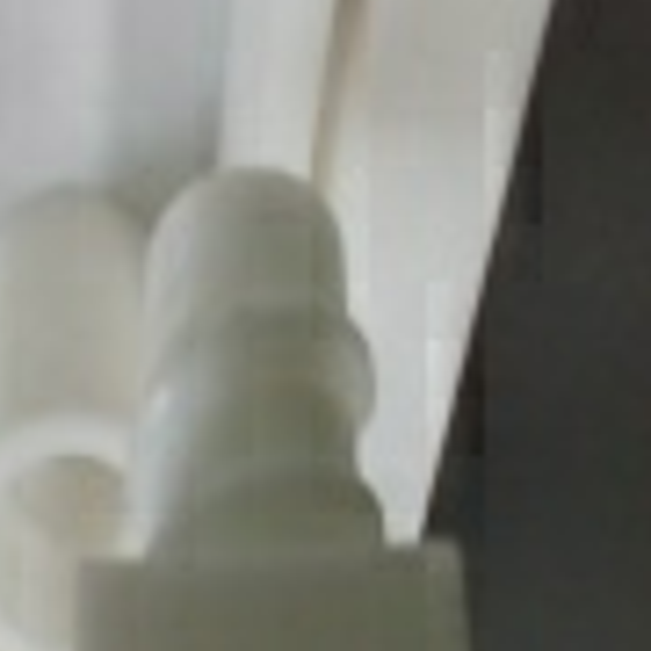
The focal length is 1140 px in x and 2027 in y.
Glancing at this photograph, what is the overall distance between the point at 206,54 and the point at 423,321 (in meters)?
0.035

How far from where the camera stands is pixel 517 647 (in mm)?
227

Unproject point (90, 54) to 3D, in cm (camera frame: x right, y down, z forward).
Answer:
(-3.1, -2.0, 14.9)

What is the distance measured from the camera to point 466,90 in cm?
13.0

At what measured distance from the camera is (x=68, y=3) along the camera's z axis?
0.481 feet

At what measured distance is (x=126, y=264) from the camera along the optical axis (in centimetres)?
15.3

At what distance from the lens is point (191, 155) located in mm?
157

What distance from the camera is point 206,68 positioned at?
0.500 feet

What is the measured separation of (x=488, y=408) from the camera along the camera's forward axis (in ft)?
0.652

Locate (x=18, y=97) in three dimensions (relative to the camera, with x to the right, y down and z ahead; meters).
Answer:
(-0.041, -0.017, 0.150)

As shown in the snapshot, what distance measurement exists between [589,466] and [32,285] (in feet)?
0.348

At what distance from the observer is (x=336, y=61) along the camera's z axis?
12.8 centimetres

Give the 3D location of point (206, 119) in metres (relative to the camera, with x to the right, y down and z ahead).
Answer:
(-0.016, -0.016, 0.155)

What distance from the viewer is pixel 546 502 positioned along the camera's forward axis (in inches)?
8.31
